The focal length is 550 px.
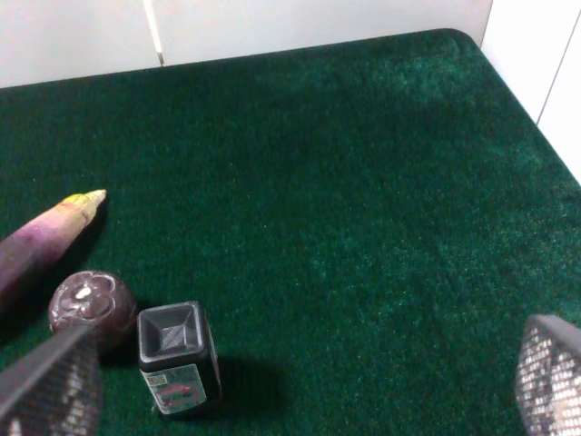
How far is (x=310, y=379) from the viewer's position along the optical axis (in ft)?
1.222

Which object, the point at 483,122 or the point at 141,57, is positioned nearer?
the point at 483,122

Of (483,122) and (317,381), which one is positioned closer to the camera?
(317,381)

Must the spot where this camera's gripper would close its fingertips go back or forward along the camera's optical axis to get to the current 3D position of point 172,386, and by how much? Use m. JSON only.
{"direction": "forward", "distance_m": 0.204}

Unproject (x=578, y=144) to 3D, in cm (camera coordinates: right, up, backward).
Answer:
(26.3, 7.0, -50.1)

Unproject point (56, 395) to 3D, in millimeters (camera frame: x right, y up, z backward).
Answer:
(-47, -35, -113)

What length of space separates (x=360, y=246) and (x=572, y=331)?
34.4cm

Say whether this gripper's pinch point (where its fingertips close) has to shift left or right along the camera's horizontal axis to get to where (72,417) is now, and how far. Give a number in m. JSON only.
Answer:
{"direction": "left", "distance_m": 0.050}

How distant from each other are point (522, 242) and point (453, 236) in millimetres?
54

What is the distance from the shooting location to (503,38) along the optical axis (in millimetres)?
628

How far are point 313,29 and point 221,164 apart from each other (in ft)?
0.761

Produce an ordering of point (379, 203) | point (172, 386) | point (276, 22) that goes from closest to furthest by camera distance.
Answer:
point (172, 386), point (379, 203), point (276, 22)

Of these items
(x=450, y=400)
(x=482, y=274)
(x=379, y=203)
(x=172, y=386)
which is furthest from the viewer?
(x=379, y=203)

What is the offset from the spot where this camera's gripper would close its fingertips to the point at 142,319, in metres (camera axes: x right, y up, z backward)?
(-0.091, -0.027, -0.207)

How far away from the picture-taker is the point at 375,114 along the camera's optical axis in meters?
0.566

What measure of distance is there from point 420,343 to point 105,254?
10.17 inches

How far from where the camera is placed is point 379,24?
2.165 feet

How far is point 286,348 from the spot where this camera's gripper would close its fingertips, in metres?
0.275

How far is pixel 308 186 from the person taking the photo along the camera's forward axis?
49.7 cm

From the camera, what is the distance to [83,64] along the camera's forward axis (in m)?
0.628

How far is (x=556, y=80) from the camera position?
0.523 metres

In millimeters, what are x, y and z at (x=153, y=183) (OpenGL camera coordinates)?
(-124, 35, -506)

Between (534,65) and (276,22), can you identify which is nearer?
(534,65)

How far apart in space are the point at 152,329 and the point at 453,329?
0.695 ft

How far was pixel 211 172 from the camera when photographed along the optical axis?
20.25 inches

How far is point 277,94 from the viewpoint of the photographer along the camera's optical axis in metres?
0.596

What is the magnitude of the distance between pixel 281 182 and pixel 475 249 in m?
0.178
